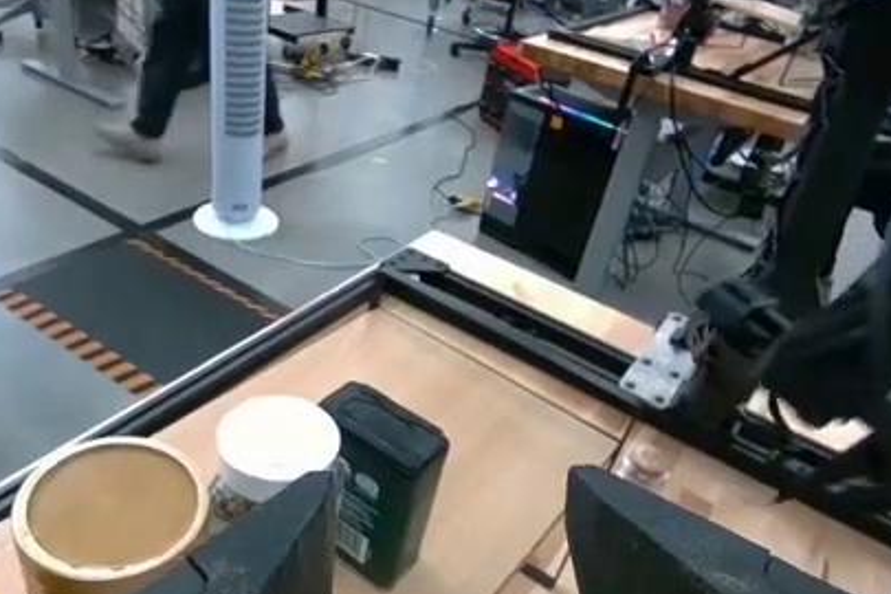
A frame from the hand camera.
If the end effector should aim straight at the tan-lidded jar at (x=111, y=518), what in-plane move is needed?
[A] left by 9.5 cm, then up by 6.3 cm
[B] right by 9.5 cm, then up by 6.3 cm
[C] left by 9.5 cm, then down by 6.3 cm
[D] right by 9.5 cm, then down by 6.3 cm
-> [C]
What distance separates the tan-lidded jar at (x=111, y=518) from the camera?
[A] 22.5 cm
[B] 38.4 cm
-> [A]
